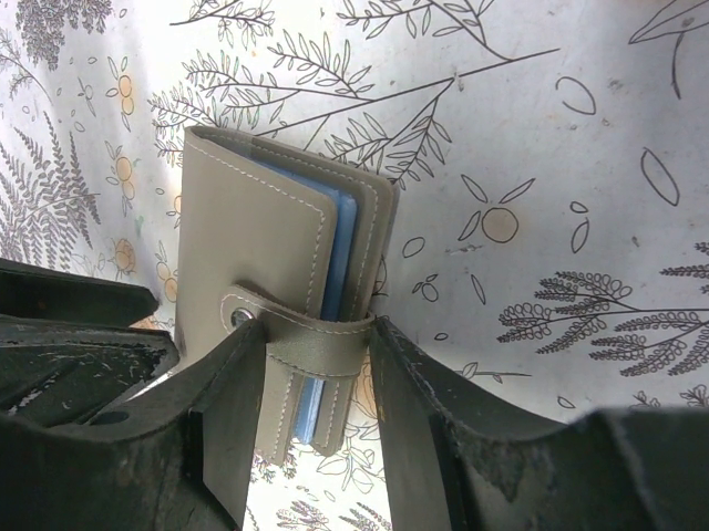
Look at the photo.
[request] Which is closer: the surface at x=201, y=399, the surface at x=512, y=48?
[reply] The surface at x=201, y=399.
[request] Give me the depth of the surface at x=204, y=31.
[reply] Roughly 168 millimetres.
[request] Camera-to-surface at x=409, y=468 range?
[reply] Roughly 86 millimetres.
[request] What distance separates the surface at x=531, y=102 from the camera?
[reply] Roughly 115 millimetres.
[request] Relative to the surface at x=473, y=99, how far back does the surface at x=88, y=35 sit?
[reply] Roughly 87 millimetres.
